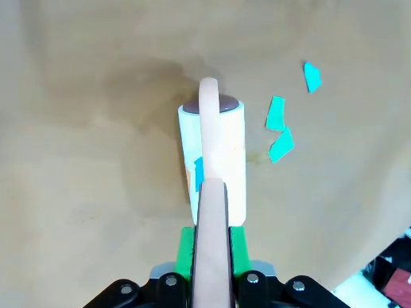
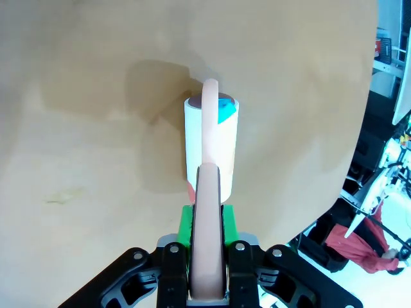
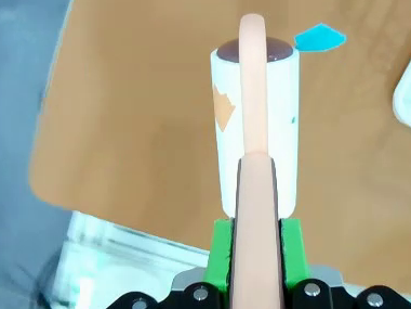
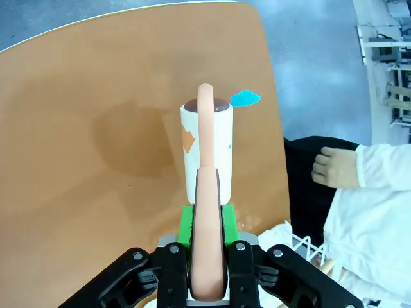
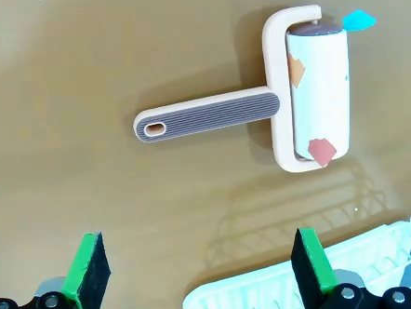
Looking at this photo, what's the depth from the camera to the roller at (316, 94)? 9.9 inches
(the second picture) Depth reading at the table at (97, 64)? 6.0 inches
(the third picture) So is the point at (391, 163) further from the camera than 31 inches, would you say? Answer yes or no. no
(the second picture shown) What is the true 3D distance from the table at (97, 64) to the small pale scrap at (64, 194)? 4.6 inches
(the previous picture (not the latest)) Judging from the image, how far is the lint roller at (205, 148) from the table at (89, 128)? 5.6 inches
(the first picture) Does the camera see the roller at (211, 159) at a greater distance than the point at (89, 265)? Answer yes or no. no
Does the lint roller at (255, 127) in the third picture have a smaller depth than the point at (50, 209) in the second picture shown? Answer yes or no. yes
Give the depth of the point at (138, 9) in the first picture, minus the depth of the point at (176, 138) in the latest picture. -4.1 inches
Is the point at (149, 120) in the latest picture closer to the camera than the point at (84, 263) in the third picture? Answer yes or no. yes
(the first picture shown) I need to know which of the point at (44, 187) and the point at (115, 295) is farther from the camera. the point at (44, 187)
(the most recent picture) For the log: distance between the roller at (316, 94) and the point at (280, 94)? 1.2 inches
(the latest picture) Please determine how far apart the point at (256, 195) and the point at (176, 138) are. 4.0 inches
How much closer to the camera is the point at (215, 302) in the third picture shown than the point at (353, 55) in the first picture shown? 7.7 inches
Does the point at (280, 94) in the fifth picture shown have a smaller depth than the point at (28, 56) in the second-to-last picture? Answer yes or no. no
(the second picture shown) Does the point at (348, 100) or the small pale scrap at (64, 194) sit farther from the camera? the point at (348, 100)
